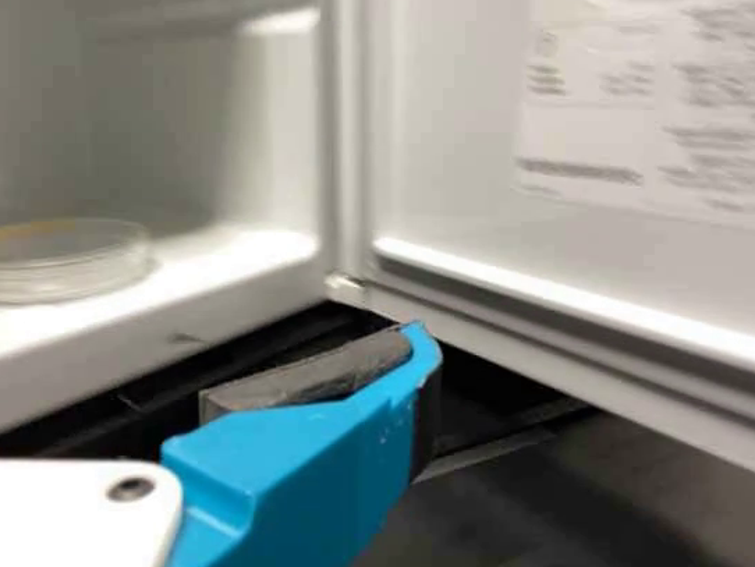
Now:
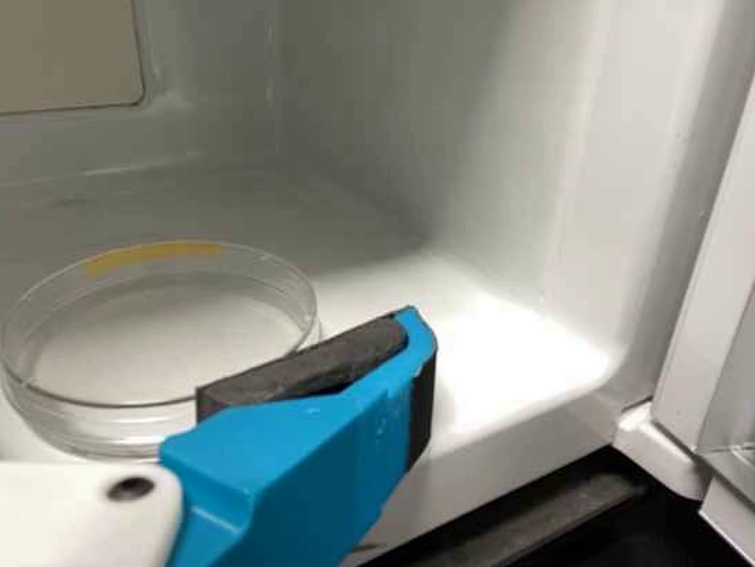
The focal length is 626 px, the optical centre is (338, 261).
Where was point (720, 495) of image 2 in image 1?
[377, 293]
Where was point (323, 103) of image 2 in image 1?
[129, 146]
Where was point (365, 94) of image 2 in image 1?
[158, 133]
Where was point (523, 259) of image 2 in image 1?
[265, 206]
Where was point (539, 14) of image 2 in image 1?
[244, 68]
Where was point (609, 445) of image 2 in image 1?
[328, 299]
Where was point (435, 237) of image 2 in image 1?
[217, 213]
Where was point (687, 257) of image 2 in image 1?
[335, 178]
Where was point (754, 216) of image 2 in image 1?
[349, 147]
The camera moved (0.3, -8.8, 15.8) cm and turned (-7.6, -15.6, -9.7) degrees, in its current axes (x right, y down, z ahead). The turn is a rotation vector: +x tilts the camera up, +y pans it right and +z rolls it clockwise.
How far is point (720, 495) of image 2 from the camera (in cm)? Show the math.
Same point in image 1: (377, 293)
Lens distortion: small
With the camera's turn undone = (377, 293) rotated by (7.6, 15.6, 9.7) degrees = (556, 231)
Disparity in y = 231 - 495 = -264 px
Pixels from centre = 231 - 261 = -30 px
Depth = (focal length · move down - pixels from centre · move ahead) / disparity = (626 · (-8.8) - (-30) · 15.8) / (-264) = (-5508.8 - (-474)) / (-264) = -5034.8 / (-264) = 19.1 cm
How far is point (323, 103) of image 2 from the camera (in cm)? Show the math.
Same point in image 1: (129, 146)
Lens distortion: small
With the camera's turn undone = (129, 146) rotated by (7.6, 15.6, 9.7) degrees = (331, 46)
Disparity in y = 46 - 103 = -57 px
Pixels from centre = 46 - 261 = -215 px
Depth = (focal length · move down - pixels from centre · move ahead) / disparity = (626 · (-8.8) - (-215) · 15.8) / (-57) = (-5508.8 - (-3397)) / (-57) = -2111.8 / (-57) = 37.0 cm
